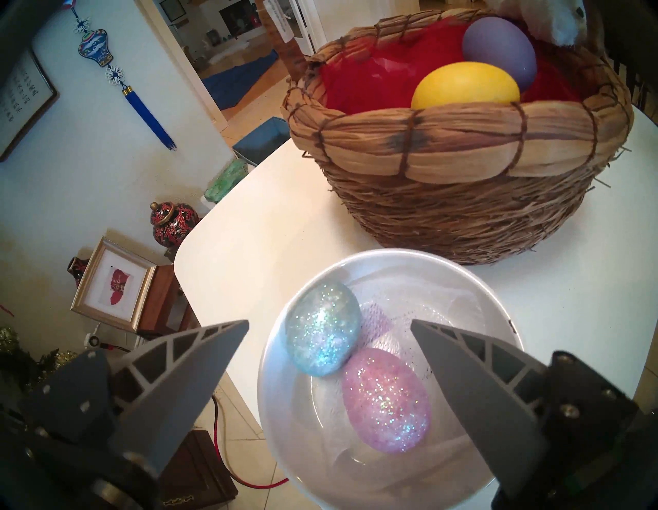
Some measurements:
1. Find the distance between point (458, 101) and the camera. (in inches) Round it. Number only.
4
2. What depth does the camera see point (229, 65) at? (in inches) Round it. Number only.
153
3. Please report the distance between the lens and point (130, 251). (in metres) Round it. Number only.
0.97
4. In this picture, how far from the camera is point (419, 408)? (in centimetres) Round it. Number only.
11
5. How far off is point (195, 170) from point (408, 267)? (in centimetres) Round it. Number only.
139
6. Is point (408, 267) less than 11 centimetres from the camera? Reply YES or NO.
NO
